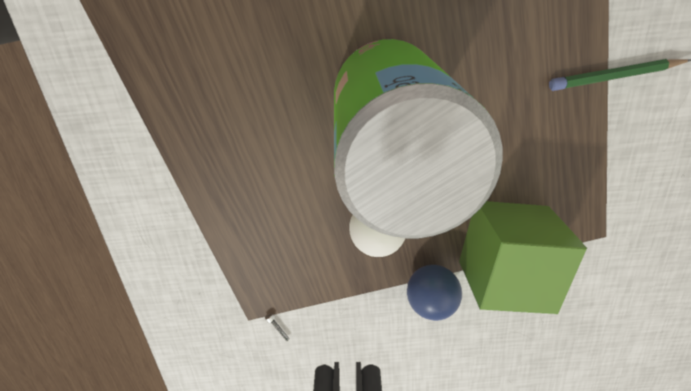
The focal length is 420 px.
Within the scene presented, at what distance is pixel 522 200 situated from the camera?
311mm

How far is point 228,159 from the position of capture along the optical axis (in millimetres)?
290

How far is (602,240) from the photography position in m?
0.329

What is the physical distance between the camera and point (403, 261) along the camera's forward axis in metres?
0.334

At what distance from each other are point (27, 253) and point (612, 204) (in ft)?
4.680

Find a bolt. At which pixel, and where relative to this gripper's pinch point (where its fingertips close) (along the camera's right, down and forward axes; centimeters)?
[270,319], offset (-6.2, 4.4, 21.5)

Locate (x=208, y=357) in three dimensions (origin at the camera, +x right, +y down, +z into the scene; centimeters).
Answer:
(-12.3, 14.4, 37.8)

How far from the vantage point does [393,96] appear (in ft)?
0.496

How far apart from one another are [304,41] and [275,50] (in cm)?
1.8

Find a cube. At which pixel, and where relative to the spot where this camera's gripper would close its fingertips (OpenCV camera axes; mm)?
(520, 258), offset (109, -18, 132)

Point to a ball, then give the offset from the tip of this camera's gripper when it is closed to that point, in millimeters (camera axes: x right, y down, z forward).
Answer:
(372, 239), offset (17, -29, 143)

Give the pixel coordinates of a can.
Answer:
(410, 142)

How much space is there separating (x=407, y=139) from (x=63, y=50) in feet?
0.741

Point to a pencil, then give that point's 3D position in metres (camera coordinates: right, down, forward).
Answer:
(614, 73), at (0.167, -0.075, 0.262)

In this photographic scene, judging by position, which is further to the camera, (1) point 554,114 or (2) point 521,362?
(2) point 521,362

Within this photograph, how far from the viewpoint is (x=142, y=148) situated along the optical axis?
0.935ft

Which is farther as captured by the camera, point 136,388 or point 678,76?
point 136,388

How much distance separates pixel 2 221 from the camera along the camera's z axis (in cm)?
115.5

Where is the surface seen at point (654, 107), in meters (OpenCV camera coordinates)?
(0.205, -0.058, 0.280)

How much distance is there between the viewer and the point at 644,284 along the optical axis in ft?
1.152

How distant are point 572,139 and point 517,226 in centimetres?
7.3

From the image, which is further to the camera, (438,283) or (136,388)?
(136,388)
